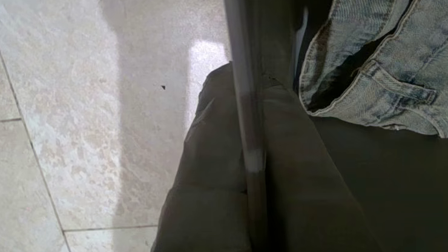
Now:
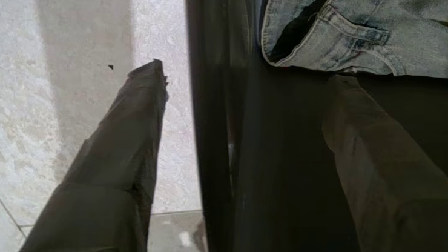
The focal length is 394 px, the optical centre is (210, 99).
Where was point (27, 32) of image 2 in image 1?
[104, 57]
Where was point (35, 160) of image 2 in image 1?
[89, 166]
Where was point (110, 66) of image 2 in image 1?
[162, 87]
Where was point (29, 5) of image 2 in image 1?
[110, 36]
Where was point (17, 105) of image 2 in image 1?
[85, 116]
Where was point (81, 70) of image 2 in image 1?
[140, 89]
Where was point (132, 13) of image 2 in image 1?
[185, 45]
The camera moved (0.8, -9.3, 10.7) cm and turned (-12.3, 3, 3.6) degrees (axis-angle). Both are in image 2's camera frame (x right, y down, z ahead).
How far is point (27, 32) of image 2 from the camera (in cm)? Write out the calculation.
In image 1: (104, 57)
Lens distortion: small
Corrected for the turn = (104, 57) rotated by (12.3, -3, -3.6) degrees = (71, -25)
Disparity in y = -25 - 32 = -57 px
Pixels from centre = -25 - 99 = -124 px
Depth = (focal length * move down - pixels from centre * move ahead) / disparity = (394 * (-9.3) - (-124) * 10.7) / (-57) = (-3664.2 - (-1326.8)) / (-57) = -2337.4 / (-57) = 41.0 cm
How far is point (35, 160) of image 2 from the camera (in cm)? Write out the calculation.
In image 1: (89, 166)
Lens distortion: small
Corrected for the turn = (89, 166) rotated by (12.3, -3, -3.6) degrees = (70, 89)
Disparity in y = 89 - 160 = -71 px
Pixels from centre = 89 - 99 = -10 px
Depth = (focal length * move down - pixels from centre * move ahead) / disparity = (394 * (-9.3) - (-10) * 10.7) / (-71) = (-3664.2 - (-107)) / (-71) = -3557.2 / (-71) = 50.1 cm
